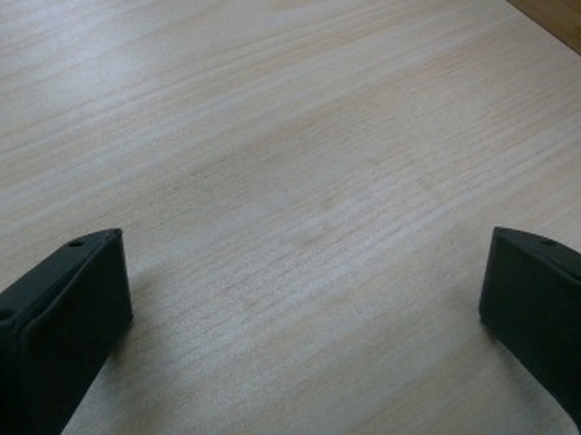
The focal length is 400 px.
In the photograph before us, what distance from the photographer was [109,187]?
0.11m

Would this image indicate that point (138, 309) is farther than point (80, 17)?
No

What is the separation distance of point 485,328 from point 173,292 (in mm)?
79

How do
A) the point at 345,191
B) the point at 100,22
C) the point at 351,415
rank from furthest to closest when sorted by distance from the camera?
the point at 100,22, the point at 345,191, the point at 351,415

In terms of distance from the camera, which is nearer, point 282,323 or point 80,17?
point 282,323

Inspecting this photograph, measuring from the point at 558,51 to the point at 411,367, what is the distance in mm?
130

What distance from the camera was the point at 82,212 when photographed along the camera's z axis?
10.9 centimetres

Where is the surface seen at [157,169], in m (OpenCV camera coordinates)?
(-0.040, -0.014, 0.117)

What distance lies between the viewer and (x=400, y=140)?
126mm

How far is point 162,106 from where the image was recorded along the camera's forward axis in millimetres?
128

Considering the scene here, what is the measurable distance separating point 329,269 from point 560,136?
3.53 inches

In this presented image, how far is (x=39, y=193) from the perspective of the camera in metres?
0.11

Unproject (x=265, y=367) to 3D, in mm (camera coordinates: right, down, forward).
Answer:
(-6, 35, 93)

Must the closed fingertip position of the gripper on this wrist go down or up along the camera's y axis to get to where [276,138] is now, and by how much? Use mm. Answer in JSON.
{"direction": "up", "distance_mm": 32}

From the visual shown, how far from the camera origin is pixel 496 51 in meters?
0.15

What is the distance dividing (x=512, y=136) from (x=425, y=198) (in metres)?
0.04

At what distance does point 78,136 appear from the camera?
12.1cm

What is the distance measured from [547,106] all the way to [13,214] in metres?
0.17

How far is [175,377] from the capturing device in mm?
91

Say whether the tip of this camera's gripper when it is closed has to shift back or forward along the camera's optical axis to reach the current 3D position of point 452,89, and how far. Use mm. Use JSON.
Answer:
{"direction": "forward", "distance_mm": 23}

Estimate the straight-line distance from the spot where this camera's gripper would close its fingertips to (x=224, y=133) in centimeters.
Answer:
4.4

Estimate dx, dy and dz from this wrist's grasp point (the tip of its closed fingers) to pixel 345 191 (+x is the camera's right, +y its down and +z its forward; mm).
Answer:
(11, -15, 3)

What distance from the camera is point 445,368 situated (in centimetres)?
9.5

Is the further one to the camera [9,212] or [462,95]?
[462,95]

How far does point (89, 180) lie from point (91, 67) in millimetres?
48

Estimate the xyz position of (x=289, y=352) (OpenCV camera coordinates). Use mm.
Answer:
(0, 33, 95)

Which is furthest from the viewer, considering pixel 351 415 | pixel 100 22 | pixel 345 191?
pixel 100 22
